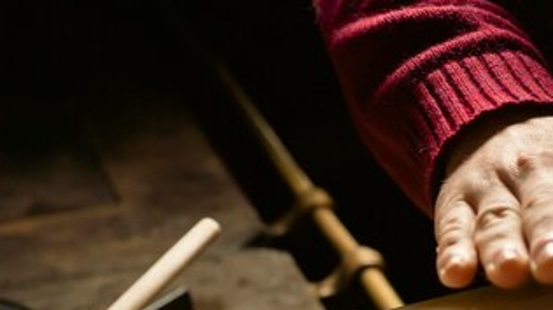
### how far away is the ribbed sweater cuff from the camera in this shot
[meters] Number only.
1.00

